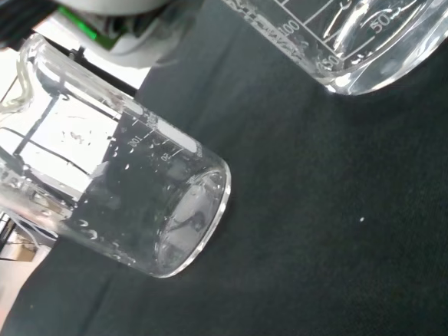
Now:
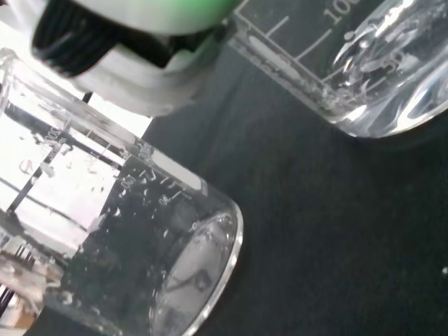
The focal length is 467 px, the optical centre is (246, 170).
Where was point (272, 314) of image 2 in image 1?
[250, 248]
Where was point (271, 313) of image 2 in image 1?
[250, 247]
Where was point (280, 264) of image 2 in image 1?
[258, 211]
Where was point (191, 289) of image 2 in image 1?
[189, 229]
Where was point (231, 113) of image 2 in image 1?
[224, 76]
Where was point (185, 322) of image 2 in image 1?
[184, 254]
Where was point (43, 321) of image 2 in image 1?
[55, 257]
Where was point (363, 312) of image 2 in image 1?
[312, 245]
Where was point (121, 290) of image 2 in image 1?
[133, 229]
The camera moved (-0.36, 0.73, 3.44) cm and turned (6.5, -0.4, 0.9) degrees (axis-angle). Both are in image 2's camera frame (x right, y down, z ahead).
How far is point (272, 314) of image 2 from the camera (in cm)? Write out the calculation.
Same point in image 1: (250, 248)
Lens distortion: small
Without the rotation = (250, 248) rotated by (-6.5, 0.4, -0.9) degrees = (255, 304)
Shift in x = 255 - 272 = -17 px
Pixels from centre = 255 - 246 = 9 px
Depth = (focal length * move right - pixels from centre * move ahead) / shift = (467 * (-0.36) - 9 * 3.44) / (-17) = (-168.12 - 30.96) / (-17) = -199.08 / (-17) = 11.7 cm
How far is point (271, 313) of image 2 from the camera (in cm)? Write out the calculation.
Same point in image 1: (250, 247)
Lens distortion: small
Without the rotation = (250, 247) rotated by (-6.5, 0.4, -0.9) degrees = (255, 303)
Shift in x = 255 - 271 = -16 px
Pixels from centre = 255 - 246 = 9 px
Depth = (focal length * move right - pixels from centre * move ahead) / shift = (467 * (-0.36) - 9 * 3.44) / (-16) = (-168.12 - 30.96) / (-16) = -199.08 / (-16) = 12.4 cm
